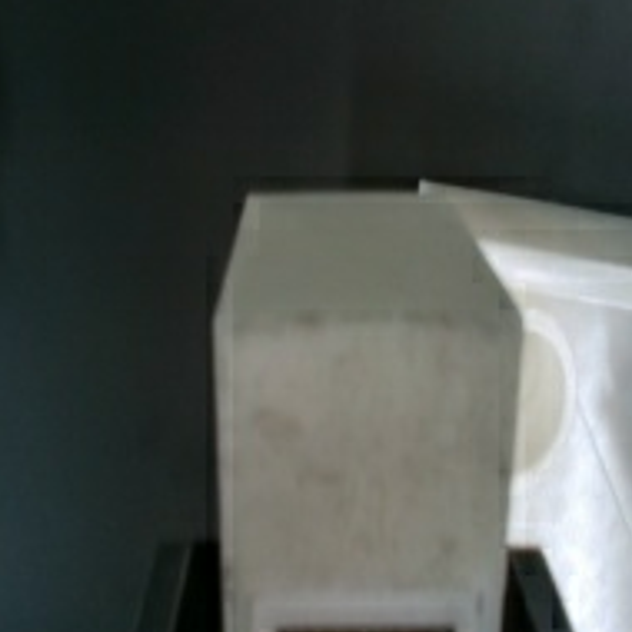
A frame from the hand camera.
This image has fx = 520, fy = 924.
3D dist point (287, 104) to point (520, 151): 7.1 cm
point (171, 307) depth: 16.9 cm
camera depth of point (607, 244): 15.7 cm
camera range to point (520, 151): 16.0 cm
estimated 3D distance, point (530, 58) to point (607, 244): 3.9 cm
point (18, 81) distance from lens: 15.3 cm
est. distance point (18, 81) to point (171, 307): 5.7 cm
